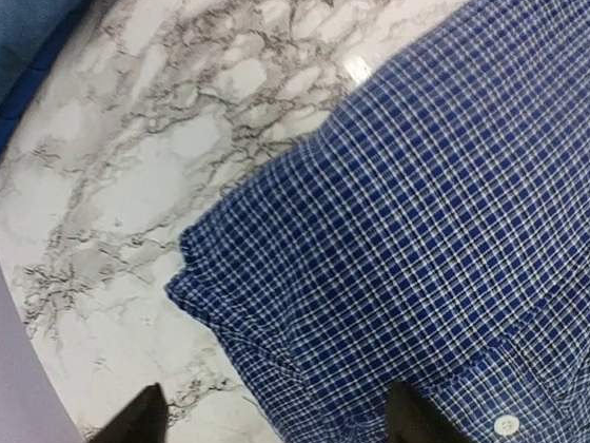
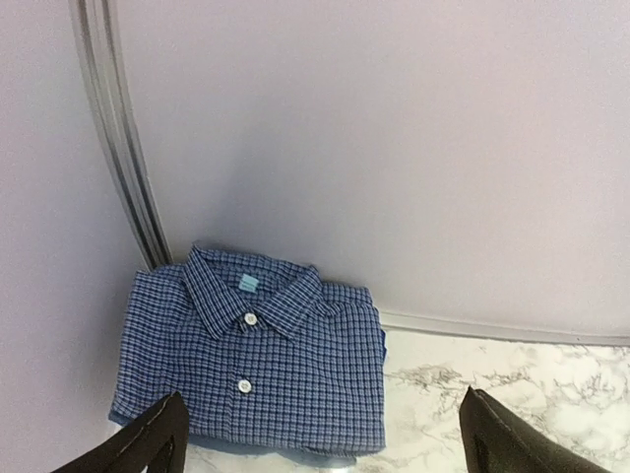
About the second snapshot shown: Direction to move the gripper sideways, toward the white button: left.
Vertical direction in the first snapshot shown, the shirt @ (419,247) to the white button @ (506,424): down.
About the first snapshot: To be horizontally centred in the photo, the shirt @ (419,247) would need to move left.
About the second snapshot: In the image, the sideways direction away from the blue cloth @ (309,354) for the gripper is right.
